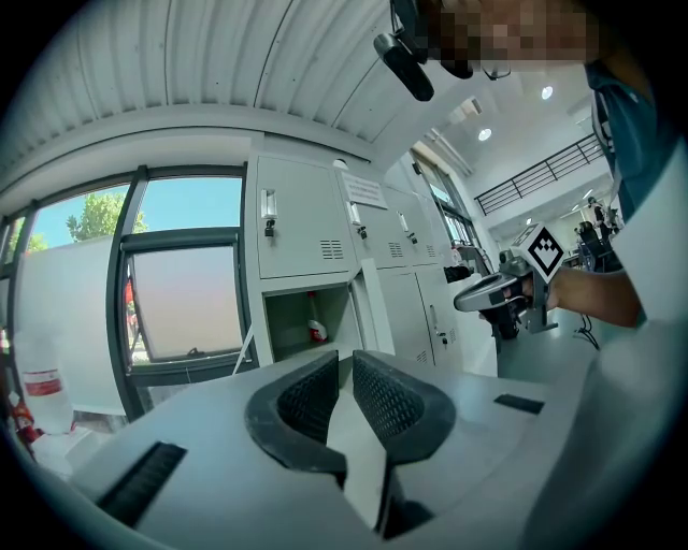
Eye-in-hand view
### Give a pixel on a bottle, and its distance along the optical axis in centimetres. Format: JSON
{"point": [316, 328], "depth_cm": 66.9}

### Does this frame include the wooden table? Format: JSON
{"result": false}

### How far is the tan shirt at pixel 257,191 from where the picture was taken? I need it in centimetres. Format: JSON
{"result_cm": null}

